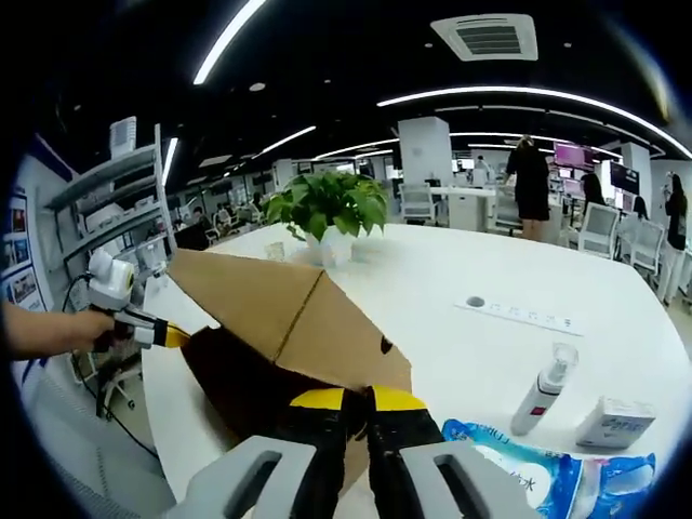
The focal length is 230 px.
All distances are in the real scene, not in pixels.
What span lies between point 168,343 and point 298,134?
5819 mm

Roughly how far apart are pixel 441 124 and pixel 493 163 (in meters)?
1.857

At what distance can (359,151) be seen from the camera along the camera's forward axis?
17.639ft

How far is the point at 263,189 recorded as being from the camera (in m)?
5.644

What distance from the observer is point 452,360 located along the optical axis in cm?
30.6

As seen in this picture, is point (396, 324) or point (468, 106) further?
point (468, 106)

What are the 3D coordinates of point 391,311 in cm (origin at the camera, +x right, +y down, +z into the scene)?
(7.0, 6.8, 44.7)

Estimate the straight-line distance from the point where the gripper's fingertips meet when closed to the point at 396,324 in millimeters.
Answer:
287

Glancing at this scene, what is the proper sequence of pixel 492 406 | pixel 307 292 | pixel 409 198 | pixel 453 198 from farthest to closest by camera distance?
pixel 409 198, pixel 453 198, pixel 492 406, pixel 307 292

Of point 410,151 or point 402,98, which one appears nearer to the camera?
point 402,98

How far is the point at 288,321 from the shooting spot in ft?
0.248

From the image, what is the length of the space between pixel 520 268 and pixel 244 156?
21.439 ft

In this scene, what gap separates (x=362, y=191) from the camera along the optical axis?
62.0cm

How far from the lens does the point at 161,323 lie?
0.245 metres

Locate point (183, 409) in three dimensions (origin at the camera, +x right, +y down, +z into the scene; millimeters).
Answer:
(-275, 208, 239)

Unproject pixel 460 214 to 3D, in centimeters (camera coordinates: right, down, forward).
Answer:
(138.9, -85.2, 278.3)

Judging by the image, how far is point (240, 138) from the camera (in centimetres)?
406.3

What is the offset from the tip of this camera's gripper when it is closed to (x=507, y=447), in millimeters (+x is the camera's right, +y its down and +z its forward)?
(132, 106, 9)

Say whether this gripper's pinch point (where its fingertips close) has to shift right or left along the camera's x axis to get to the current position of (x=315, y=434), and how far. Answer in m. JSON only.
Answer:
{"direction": "left", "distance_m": 0.025}

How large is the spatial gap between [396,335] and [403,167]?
5.539 metres

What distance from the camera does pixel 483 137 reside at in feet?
15.442

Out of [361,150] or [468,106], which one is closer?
[468,106]

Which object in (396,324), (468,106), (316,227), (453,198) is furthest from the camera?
(468,106)

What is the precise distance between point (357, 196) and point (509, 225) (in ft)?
8.930

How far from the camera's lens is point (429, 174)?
486.2 centimetres

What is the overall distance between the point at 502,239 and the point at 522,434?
812mm

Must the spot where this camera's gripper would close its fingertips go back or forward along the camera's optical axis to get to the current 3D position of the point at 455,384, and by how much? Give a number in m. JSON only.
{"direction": "forward", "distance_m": 0.136}
